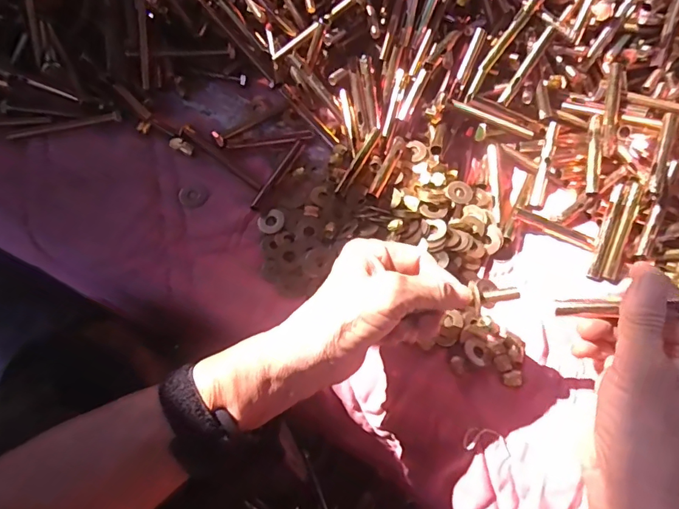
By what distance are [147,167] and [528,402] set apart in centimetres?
38.9

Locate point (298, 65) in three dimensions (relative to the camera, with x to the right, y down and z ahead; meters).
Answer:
(-0.041, -0.188, 0.447)

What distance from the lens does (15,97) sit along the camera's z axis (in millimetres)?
435

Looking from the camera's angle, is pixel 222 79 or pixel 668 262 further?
pixel 222 79

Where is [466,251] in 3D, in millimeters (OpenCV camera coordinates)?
(111, -3, 394)

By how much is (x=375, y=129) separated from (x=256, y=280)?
0.609ft

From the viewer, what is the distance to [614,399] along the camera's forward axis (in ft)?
0.791

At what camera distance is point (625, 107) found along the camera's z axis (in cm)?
42.2

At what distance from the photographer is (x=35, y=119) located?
424 millimetres

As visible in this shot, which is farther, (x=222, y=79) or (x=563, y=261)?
(x=222, y=79)

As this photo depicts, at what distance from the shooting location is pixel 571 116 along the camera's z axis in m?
0.444

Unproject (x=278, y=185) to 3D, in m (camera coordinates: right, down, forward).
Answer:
(-0.056, -0.064, 0.418)

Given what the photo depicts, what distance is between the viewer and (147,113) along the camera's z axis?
17.34 inches

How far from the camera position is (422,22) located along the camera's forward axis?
42.8cm

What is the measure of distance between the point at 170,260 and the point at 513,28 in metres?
0.387

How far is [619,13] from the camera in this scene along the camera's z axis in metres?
0.418

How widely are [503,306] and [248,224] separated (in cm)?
23.6

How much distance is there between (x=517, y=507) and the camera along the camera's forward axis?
0.342 m

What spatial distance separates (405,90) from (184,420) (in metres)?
0.347

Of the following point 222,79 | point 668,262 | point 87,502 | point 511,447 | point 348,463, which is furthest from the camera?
point 348,463

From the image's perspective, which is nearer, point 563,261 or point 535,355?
point 535,355

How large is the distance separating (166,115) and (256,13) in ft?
0.441

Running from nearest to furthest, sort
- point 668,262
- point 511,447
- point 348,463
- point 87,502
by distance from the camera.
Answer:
1. point 87,502
2. point 511,447
3. point 668,262
4. point 348,463
